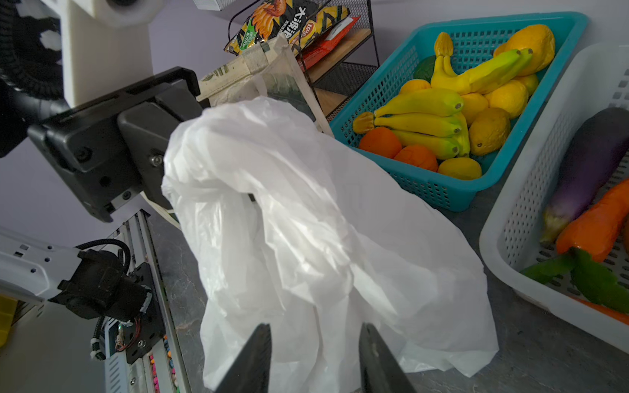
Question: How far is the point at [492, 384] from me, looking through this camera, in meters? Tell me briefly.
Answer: The point at [492, 384] is at a depth of 0.254 meters.

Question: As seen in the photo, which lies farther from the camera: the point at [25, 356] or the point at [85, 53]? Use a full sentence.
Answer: Between the point at [25, 356] and the point at [85, 53], the object deeper in the scene is the point at [25, 356].

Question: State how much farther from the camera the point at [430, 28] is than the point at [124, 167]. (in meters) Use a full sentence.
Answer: The point at [430, 28] is more remote from the camera than the point at [124, 167] by 0.344 meters.

